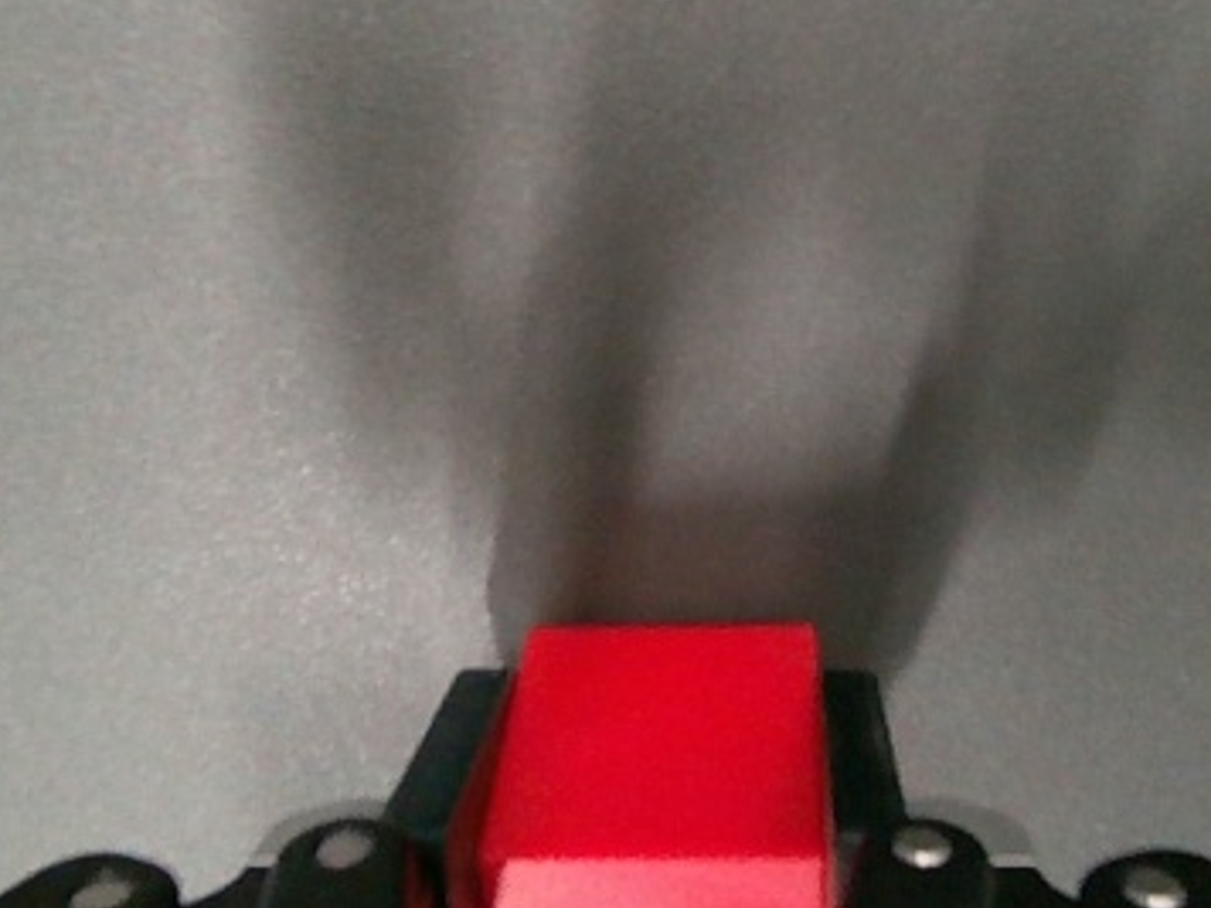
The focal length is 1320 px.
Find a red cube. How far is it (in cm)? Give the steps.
Position in the image: (658, 848)
Edge pixels: (481, 850), (831, 850)
Size in pixels = 831 − 481 = 350 px
Real size ≈ 3.4 cm
Distance = focal length × real size / size in pixels = 1320 × 3.4 / 350 = 12.8 cm
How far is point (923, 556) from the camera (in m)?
0.160
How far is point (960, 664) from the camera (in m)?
0.166
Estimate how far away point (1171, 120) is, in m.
0.141
